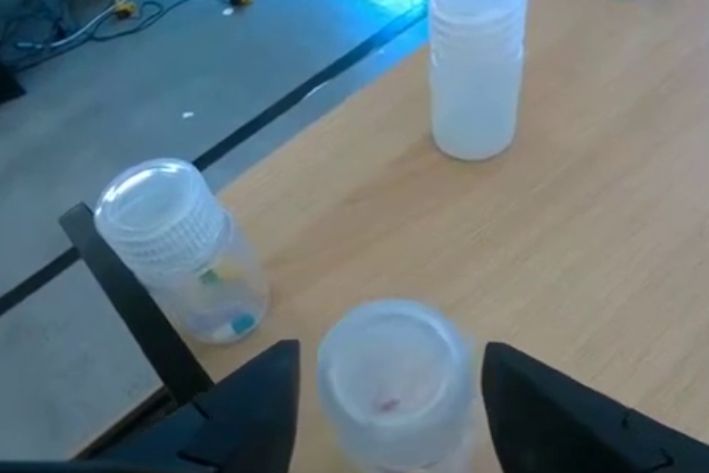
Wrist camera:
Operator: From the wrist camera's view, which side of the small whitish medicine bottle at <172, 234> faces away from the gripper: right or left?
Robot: Left
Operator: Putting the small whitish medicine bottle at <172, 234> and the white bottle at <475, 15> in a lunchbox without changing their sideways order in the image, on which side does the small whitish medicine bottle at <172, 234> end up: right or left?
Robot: Left
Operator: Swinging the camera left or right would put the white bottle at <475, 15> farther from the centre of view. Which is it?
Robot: Left
